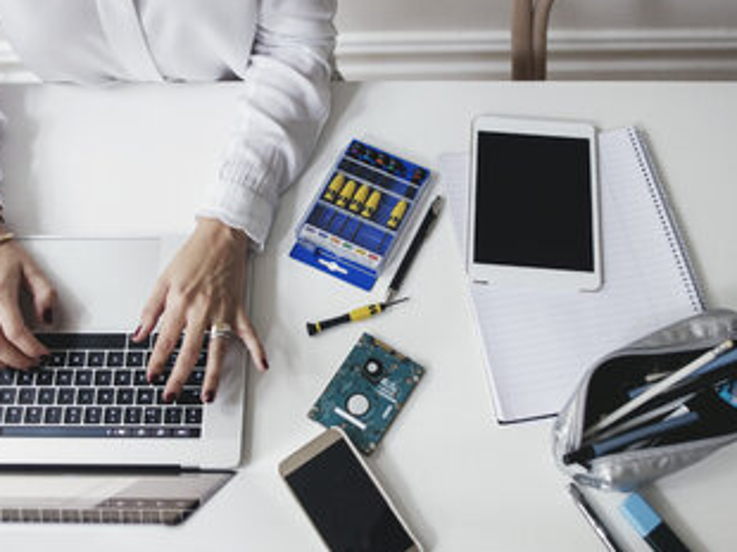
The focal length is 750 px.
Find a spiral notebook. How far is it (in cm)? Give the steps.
Position in the image: (581, 320)
Opposite edges: (495, 417), (659, 182)
Span in pixels = √((659 − 495)² + (417 − 182)²) = 287 px
Real span ≈ 28.5 cm
Depth = focal length × real span ÷ span in pixels = 750 × 28.5 ÷ 287 = 74.5 cm
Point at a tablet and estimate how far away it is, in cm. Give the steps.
Position in the image: (533, 203)
Opposite edges: (524, 120), (547, 286)
Span in pixels = √((547 − 524)² + (286 − 120)²) = 168 px
Real span ≈ 17.7 cm
Depth = focal length × real span ÷ span in pixels = 750 × 17.7 ÷ 168 = 79.0 cm
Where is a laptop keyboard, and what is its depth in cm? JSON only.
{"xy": [63, 393], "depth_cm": 72.4}
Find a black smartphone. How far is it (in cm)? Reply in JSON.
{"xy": [350, 512], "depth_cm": 68.1}
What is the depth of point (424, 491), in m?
0.692
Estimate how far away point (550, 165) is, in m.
0.816
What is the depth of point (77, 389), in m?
0.725
